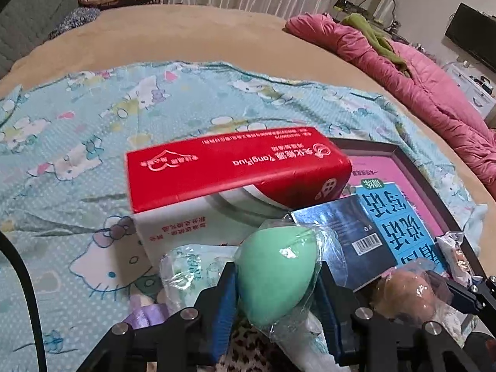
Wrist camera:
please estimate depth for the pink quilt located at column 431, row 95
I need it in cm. about 71.6 cm
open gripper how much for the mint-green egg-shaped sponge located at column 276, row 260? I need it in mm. about 36 mm
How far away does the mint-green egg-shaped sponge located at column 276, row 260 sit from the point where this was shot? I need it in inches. about 4.1 in
